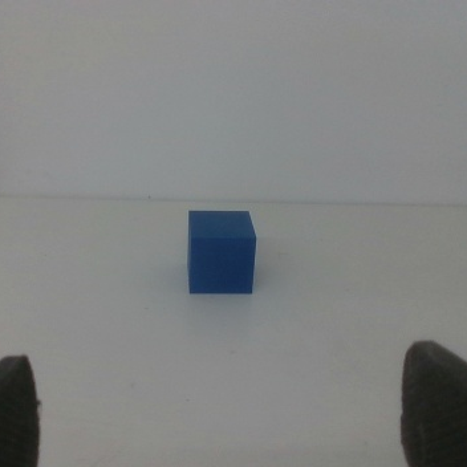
Question: What's the fingertip-to-target distance if the target is the small matte dark blue cube, in inches?
Answer: ~14.0 inches.

